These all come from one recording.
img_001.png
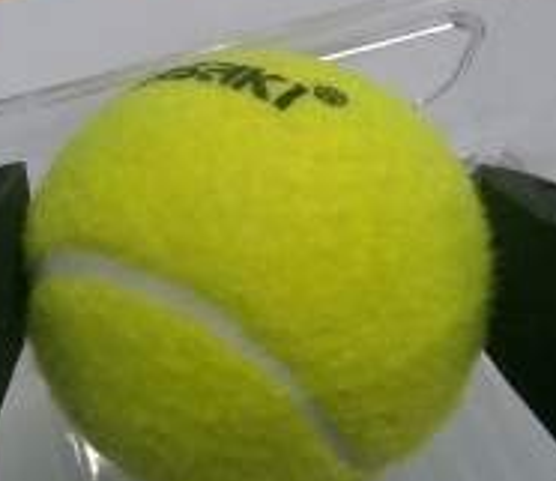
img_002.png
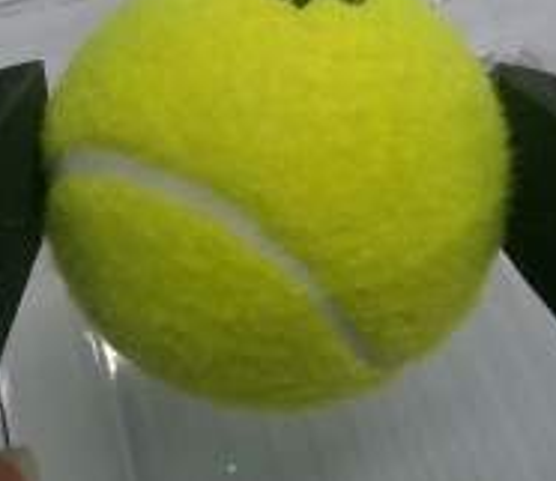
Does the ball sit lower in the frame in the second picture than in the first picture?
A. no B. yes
A

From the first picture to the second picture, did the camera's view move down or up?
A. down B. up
A

